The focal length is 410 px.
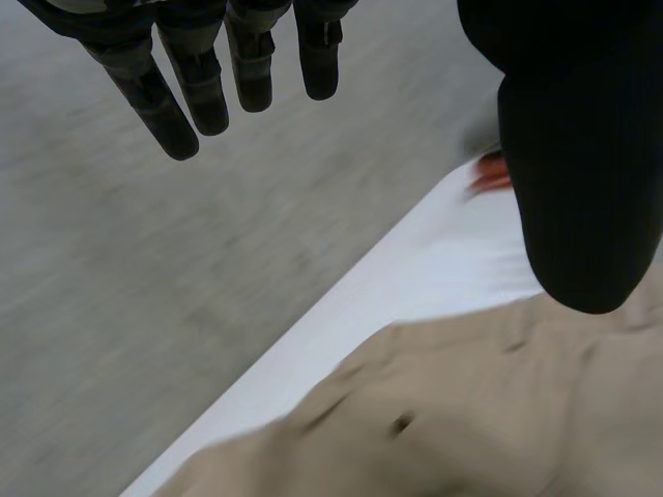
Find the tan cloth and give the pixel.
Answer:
(466, 415)

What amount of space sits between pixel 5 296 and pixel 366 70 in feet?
2.25

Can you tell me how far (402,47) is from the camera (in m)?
0.85

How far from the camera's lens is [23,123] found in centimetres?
49.2

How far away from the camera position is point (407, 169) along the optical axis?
840 millimetres

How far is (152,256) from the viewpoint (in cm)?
56.5

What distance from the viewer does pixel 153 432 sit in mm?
545

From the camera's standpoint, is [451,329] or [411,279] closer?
[451,329]

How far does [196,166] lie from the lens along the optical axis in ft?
1.99

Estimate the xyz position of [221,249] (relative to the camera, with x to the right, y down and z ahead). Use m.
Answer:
(-0.170, -0.004, 0.621)

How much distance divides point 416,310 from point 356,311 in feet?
0.38

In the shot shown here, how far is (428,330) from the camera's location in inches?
14.29

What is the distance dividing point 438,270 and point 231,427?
31.6 cm

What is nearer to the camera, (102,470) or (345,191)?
(102,470)

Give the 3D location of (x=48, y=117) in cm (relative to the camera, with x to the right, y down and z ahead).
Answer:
(-35.7, -16.9, 50.6)

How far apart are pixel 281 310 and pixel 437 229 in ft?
0.92

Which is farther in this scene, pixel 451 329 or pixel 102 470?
pixel 102 470

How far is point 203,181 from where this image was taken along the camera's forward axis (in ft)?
2.01
